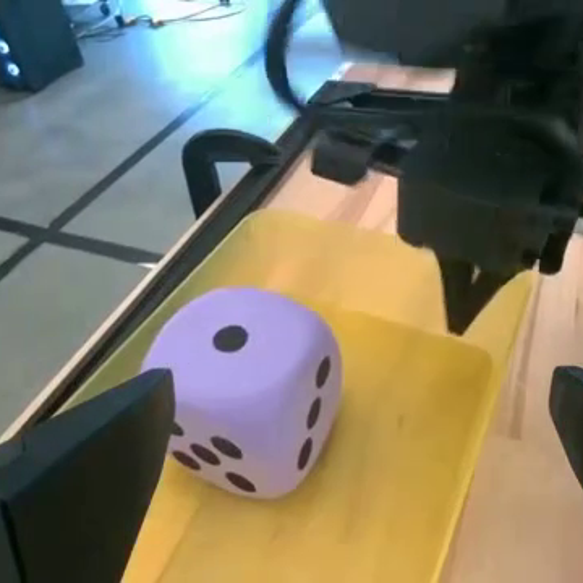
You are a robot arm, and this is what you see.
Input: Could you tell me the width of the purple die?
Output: roughly 10.2 centimeters
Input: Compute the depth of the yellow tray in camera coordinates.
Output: roughly 30.0 centimeters
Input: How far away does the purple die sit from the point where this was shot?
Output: roughly 23.2 centimeters
